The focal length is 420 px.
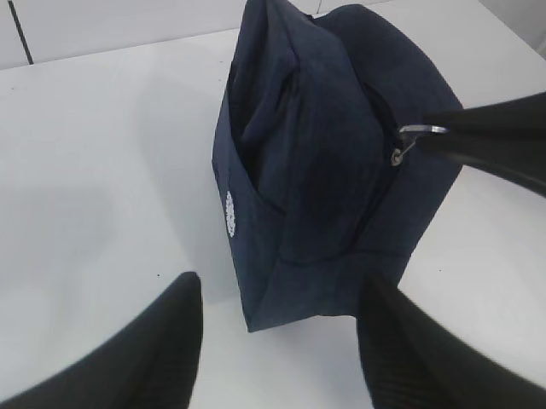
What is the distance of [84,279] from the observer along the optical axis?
14.10 inches

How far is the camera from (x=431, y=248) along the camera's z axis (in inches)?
17.56

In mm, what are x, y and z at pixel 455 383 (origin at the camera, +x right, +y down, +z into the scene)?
(29, 31, 67)

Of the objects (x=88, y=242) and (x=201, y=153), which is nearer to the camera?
(x=88, y=242)

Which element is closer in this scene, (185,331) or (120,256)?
(185,331)

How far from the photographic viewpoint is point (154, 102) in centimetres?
48.1

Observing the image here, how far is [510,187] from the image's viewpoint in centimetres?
52.0

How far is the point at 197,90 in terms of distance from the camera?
50.4 cm

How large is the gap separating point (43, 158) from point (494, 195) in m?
0.499

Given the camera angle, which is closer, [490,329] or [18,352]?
[18,352]

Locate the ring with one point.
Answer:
(420, 129)

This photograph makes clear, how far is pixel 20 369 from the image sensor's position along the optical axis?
0.314m

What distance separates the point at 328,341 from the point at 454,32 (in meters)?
0.560

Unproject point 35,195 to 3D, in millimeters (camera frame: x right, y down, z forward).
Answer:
(-219, 4, 391)

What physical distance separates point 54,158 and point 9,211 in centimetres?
6.7

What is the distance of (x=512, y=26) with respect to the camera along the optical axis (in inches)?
40.36

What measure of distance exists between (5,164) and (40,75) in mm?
122

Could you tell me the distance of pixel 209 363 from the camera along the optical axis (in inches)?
13.44
